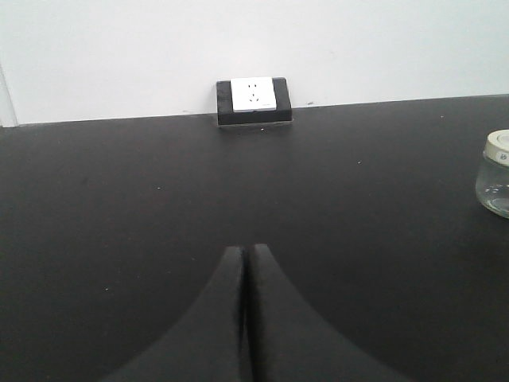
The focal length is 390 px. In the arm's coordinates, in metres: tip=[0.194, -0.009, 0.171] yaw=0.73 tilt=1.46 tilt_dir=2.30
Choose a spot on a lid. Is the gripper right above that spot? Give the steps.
Lid: at (497, 142)
Spot straight below the gripper: below the image
Error right in the image ≈ 0.264 m
Error up in the image ≈ 0.284 m
Image right, in the arm's axes = (cos(yaw), sin(yaw)) = (cos(0.73), sin(0.73)) = (0.745, 0.667)
Image up, in the arm's axes = (-sin(yaw), cos(yaw)) = (-0.667, 0.745)
Move = error right * image right + error up * image up = 0.264 * (0.745, 0.667) + 0.284 * (-0.667, 0.745) = (0.007, 0.388) m
New position = tip + move = (0.194, -0.009) + (0.007, 0.388) = (0.201, 0.379) m
Distance to move = sqrt(0.007^2 + 0.388^2) = 0.388 m
Lined up (within 0.02 m)? 0.388 >= 0.02, so no
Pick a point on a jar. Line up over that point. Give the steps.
Jar: at (491, 185)
Spot straight below the gripper: below the image
Error right in the image ≈ 0.265 m
Error up in the image ≈ 0.275 m
Image right, in the arm's axes = (cos(yaw), sin(yaw)) = (cos(0.73), sin(0.73)) = (0.745, 0.667)
Image up, in the arm's axes = (-sin(yaw), cos(yaw)) = (-0.667, 0.745)
Move = error right * image right + error up * image up = 0.265 * (0.745, 0.667) + 0.275 * (-0.667, 0.745) = (0.014, 0.382) m
New position = tip + move = (0.194, -0.009) + (0.014, 0.382) = (0.208, 0.373) m
Distance to move = sqrt(0.014^2 + 0.382^2) = 0.382 m
Already lined up (within 0.02 m)? 0.382 >= 0.02, so no
